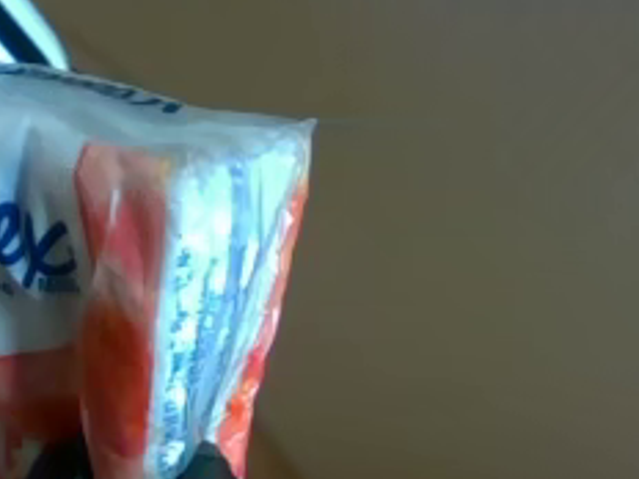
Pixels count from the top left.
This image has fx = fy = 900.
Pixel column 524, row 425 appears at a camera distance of 466 millimetres.
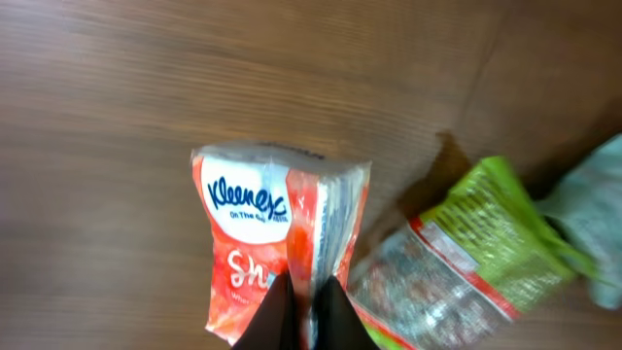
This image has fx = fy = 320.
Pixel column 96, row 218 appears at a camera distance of 204 millimetres.
